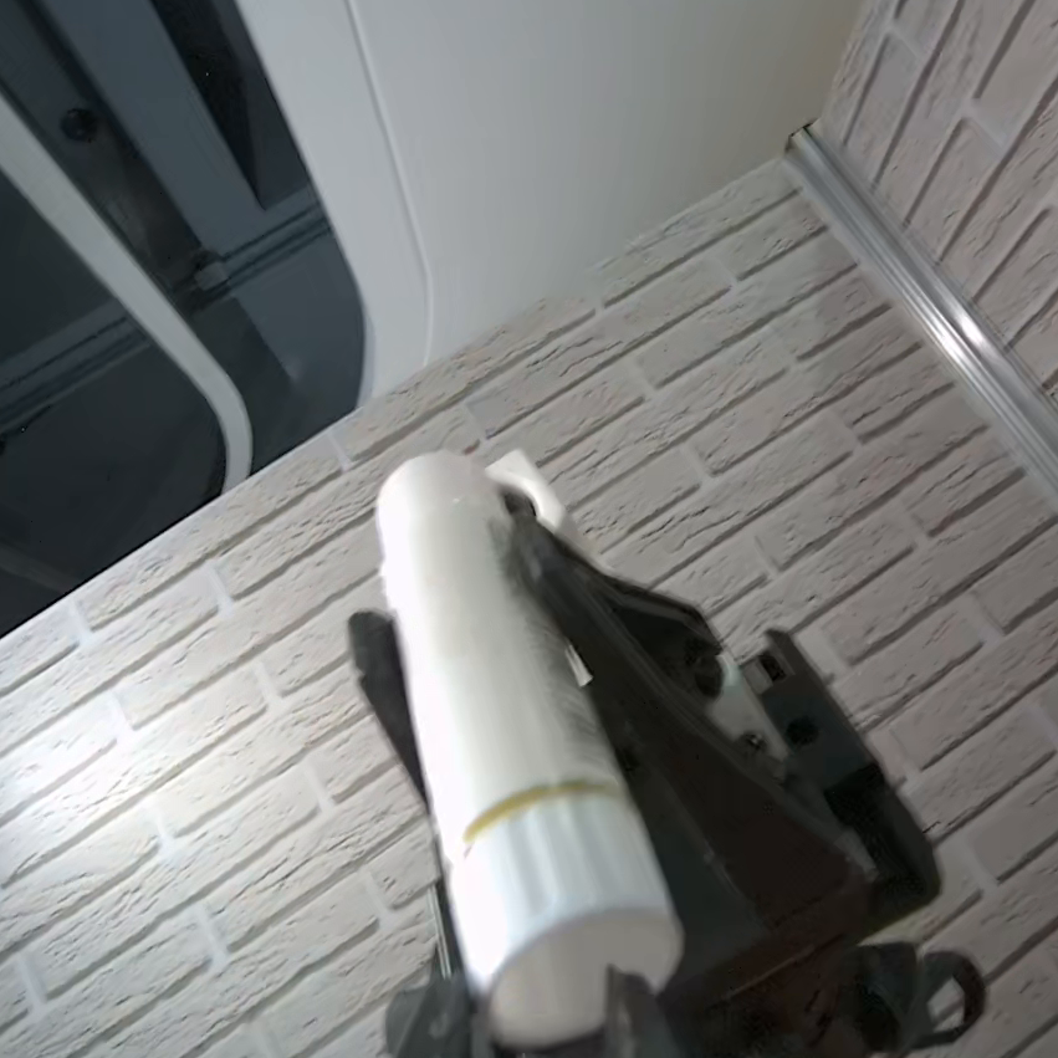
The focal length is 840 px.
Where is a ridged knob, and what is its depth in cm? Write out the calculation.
Position in the image: (560, 865)
Endpoints: (464, 951), (662, 883)
Apparent size = sqrt((662 - 464)^2 + (951 - 883)^2) = 209 px
True size: about 2.2 cm
Distance from the camera = focal length * true size / apparent size = 840 * 2.2 / 209 = 8.8 cm
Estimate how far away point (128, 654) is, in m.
0.760
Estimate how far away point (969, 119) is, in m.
0.686
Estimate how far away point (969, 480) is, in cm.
77.6
